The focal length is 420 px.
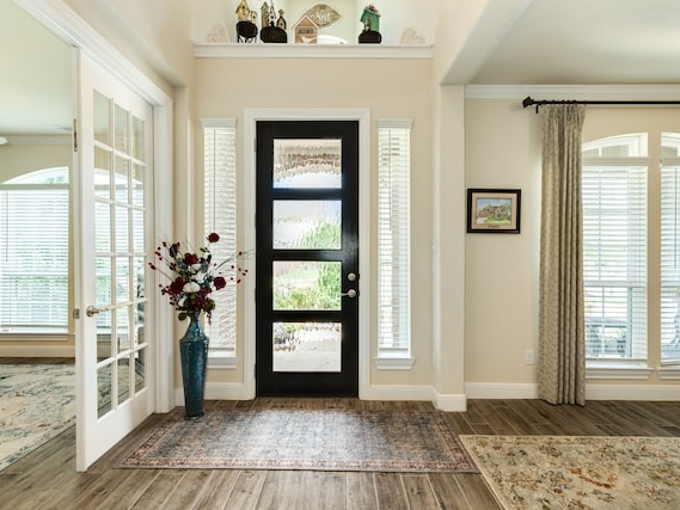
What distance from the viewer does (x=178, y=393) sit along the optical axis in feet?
11.4

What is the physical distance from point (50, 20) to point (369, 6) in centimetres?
251

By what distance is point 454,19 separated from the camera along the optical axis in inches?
114

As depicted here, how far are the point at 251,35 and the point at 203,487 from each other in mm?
3456

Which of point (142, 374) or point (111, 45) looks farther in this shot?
point (142, 374)

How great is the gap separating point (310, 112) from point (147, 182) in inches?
55.7

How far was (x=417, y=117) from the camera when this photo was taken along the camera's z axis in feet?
11.8

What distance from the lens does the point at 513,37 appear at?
9.59ft

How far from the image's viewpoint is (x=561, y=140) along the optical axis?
3.59 m

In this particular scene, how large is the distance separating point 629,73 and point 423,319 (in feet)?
8.62

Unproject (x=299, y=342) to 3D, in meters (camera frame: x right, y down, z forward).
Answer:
(-0.35, 0.75, 3.66)

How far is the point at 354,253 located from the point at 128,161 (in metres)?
1.84

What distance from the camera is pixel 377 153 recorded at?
3593 millimetres

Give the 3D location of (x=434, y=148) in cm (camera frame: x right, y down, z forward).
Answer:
(78, -88, 351)

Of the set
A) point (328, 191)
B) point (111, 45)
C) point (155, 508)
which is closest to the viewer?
point (155, 508)

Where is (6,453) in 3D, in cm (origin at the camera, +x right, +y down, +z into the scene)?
(-214, 127, 272)

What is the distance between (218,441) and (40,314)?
3.94 m

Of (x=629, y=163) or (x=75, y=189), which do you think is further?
(x=629, y=163)

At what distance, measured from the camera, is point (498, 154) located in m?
3.68

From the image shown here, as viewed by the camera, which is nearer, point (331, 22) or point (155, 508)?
point (155, 508)

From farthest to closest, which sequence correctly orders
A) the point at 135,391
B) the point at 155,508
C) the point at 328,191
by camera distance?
1. the point at 328,191
2. the point at 135,391
3. the point at 155,508

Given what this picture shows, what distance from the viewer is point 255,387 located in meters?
3.62

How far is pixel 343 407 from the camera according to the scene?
11.2 feet
